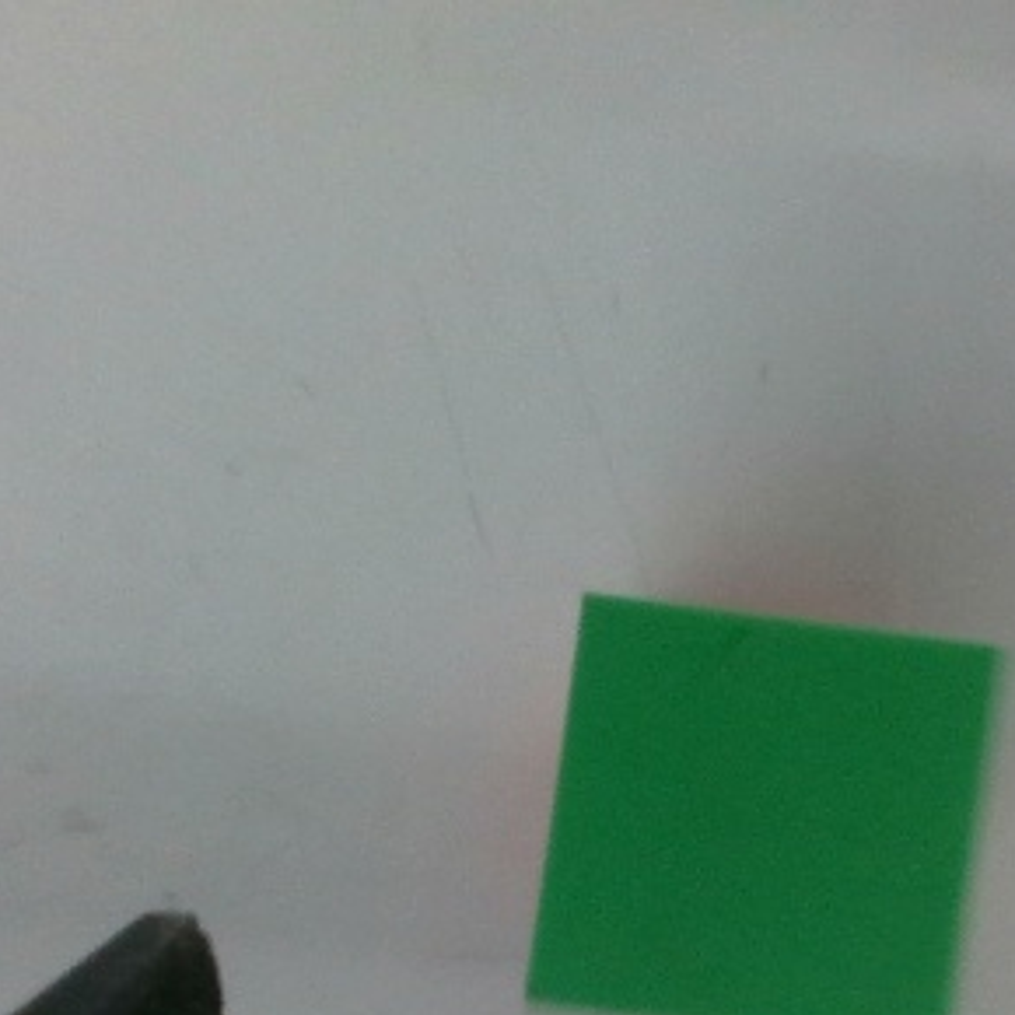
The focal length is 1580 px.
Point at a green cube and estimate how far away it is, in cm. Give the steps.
Pixel: (757, 873)
Opposite edges: (558, 795), (967, 853)
Span in the image = sqrt((967 - 558)^2 + (853 - 795)^2) = 413 px
Real span ≈ 4.4 cm
Depth = focal length * real span / span in the image = 1580 * 4.4 / 413 = 16.8 cm
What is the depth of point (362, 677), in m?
0.267
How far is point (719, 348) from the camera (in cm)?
27.3
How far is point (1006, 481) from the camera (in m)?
0.272
